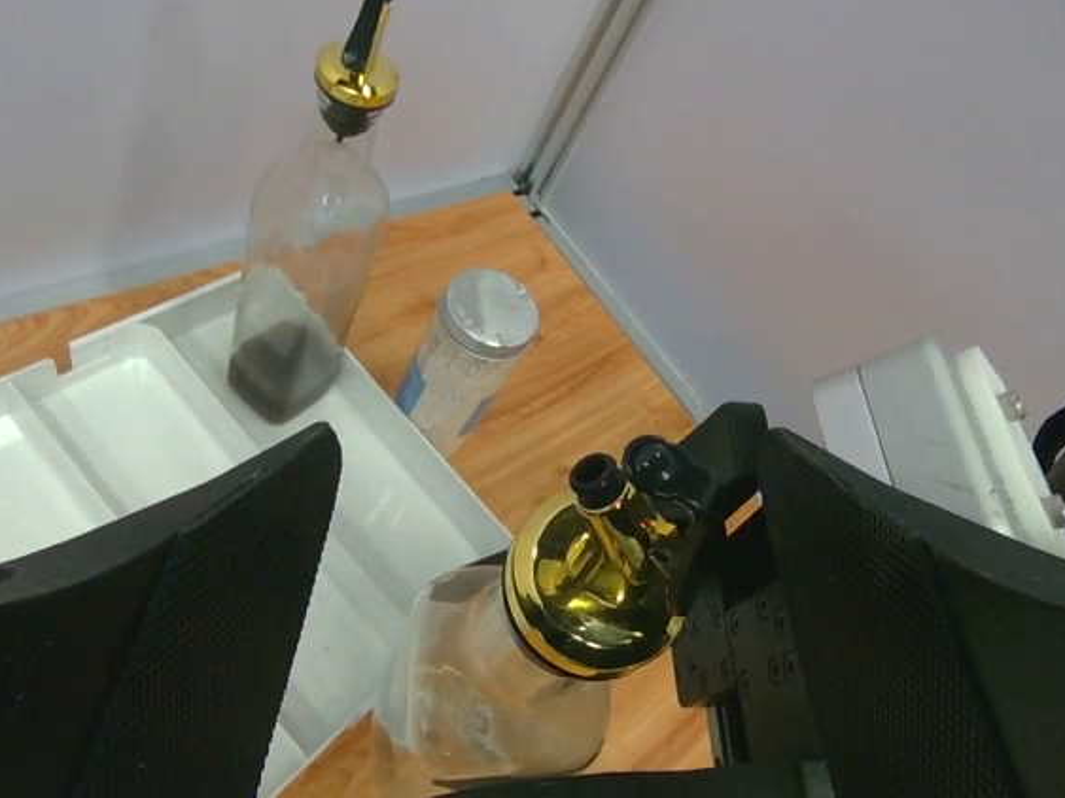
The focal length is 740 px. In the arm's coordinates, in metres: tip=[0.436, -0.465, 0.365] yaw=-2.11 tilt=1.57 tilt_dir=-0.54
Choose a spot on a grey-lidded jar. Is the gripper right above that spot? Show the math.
Grey-lidded jar: pixel (485, 329)
Spot straight below the gripper: (310, 760)
Error right in the image ≈ 0.035 m
Error up in the image ≈ 0.195 m
Image right, in the arm's axes = (cos(yaw), sin(yaw)) = (cos(-2.11), sin(-2.11)) = (-0.513, -0.858)
Image up, in the arm's axes = (-sin(yaw), cos(yaw)) = (0.858, -0.513)
Move = error right × image right + error up × image up = 0.035 × (-0.513, -0.858) + 0.195 × (0.858, -0.513) = (0.149, -0.130) m
New position = tip + move = (0.436, -0.465) + (0.149, -0.130) = (0.585, -0.595) m
Distance to move = √(0.149² + (-0.130)²) = 0.198 m
Lined up (within 0.02 m)? 0.198 ≥ 0.02, so no
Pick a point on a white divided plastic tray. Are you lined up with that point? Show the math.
White divided plastic tray: pixel (46, 456)
Spot straight below the gripper: (310, 760)
Error right in the image ≈ -0.176 m
Error up in the image ≈ 0.141 m
Image right, in the arm's axes = (cos(yaw), sin(yaw)) = (cos(-2.11), sin(-2.11)) = (-0.513, -0.858)
Image up, in the arm's axes = (-sin(yaw), cos(yaw)) = (0.858, -0.513)
Move = error right × image right + error up × image up = -0.176 × (-0.513, -0.858) + 0.141 × (0.858, -0.513) = (0.211, 0.079) m
New position = tip + move = (0.436, -0.465) + (0.211, 0.079) = (0.647, -0.386) m
Distance to move = √(0.211² + 0.079²) = 0.225 m
Lined up (within 0.02 m)? 0.225 ≥ 0.02, so no
